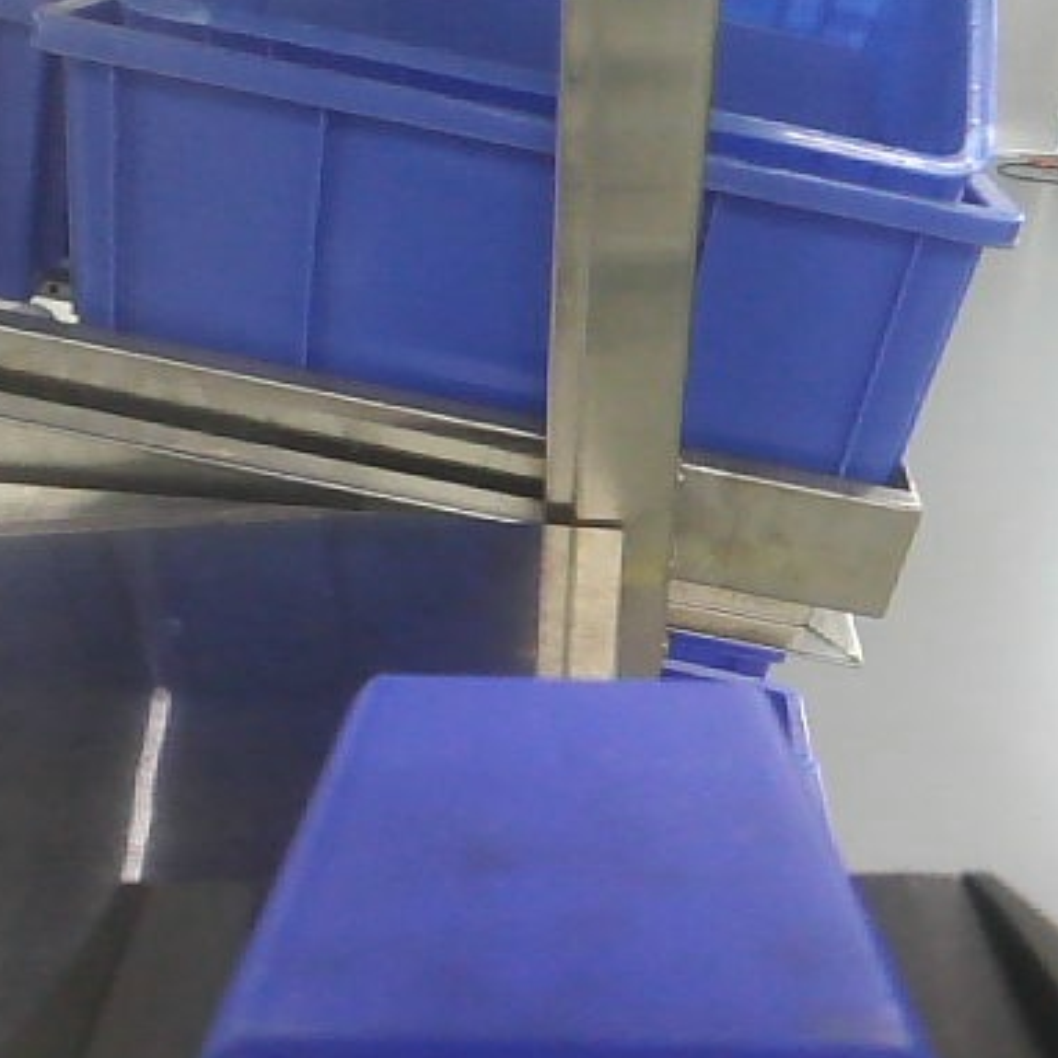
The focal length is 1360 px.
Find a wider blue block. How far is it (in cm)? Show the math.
Location: (564, 1037)
Edges: (230, 993), (899, 993)
Size in pixels = 899 - 230 = 669 px
True size: about 3.8 cm
Distance from the camera = focal length * true size / size in pixels = 1360 * 3.8 / 669 = 7.7 cm
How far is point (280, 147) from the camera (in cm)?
65.5
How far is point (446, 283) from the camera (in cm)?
68.2
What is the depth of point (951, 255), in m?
0.65
